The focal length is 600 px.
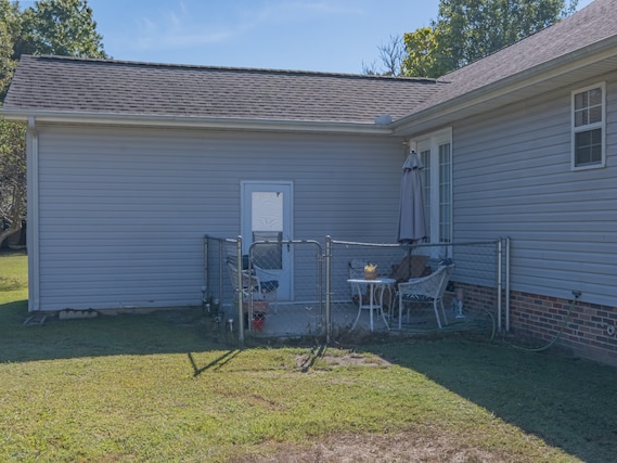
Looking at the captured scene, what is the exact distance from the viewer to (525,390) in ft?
16.7

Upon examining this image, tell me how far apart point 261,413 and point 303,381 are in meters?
0.99

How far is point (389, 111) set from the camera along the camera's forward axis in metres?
10.8

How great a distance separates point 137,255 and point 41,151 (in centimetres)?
211

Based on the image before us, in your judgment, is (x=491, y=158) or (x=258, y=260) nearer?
(x=491, y=158)

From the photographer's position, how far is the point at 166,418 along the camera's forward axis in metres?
4.46

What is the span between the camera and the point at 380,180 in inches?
413

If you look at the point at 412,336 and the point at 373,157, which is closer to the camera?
the point at 412,336

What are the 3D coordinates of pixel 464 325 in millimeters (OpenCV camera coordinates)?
(2010, 1215, 7632)

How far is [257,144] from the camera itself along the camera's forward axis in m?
9.95

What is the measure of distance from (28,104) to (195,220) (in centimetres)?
298

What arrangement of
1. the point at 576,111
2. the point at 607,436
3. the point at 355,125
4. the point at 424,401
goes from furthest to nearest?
the point at 355,125 > the point at 576,111 > the point at 424,401 > the point at 607,436

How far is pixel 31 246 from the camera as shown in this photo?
9.08 meters

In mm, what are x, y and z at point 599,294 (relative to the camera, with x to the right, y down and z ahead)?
(3109, 673, 6308)

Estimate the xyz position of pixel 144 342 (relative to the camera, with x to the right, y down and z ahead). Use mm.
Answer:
(-1987, 1344, 7297)

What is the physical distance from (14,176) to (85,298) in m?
6.34

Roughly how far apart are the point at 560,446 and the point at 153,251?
23.5 feet

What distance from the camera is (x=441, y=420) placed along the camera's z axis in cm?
441

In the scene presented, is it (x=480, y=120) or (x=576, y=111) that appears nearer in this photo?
(x=576, y=111)

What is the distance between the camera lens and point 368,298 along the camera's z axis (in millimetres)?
9253

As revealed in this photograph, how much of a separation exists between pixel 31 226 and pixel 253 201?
3393mm

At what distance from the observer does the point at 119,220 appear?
9.51 meters

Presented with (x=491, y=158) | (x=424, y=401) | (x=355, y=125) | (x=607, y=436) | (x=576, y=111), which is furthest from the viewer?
(x=355, y=125)
